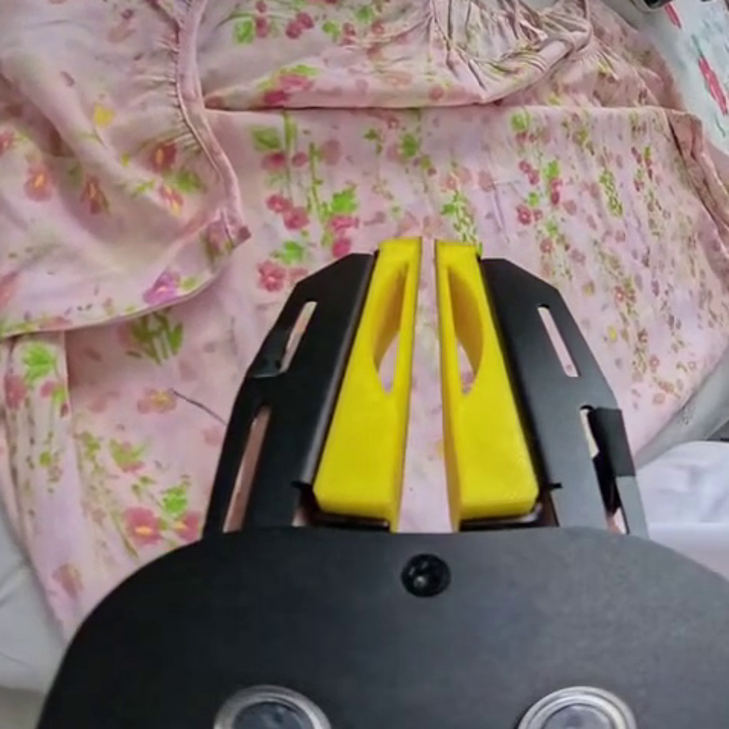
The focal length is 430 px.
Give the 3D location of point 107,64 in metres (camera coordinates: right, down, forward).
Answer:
(-0.123, -0.122, 0.145)

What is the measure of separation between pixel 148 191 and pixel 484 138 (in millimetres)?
198

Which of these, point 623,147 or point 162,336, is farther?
point 623,147

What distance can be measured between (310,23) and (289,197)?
0.11 m

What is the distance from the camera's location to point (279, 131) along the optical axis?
0.587ft

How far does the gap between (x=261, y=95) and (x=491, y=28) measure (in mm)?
207

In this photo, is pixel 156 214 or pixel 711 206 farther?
pixel 711 206

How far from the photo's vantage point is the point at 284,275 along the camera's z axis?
0.630ft

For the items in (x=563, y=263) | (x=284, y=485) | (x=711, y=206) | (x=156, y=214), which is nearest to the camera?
(x=284, y=485)

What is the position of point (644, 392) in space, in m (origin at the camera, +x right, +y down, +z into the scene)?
(0.222, 0.034, 0.305)

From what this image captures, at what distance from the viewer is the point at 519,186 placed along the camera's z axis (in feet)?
0.83

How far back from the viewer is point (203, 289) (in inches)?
6.82

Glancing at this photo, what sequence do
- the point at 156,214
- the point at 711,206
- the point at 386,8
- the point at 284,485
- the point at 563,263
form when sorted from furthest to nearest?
the point at 711,206
the point at 563,263
the point at 386,8
the point at 156,214
the point at 284,485

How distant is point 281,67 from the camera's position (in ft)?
0.58

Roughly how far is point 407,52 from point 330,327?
8.43 inches

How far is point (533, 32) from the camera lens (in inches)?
10.19

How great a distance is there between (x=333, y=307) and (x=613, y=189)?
0.33 meters

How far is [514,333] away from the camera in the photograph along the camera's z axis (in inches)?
3.49

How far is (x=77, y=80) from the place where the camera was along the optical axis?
0.13 m

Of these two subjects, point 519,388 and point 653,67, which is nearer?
point 519,388

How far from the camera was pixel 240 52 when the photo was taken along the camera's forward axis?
0.565 ft

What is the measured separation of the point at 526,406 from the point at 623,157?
0.36 m

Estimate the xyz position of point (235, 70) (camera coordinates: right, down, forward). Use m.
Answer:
(-0.069, -0.135, 0.172)
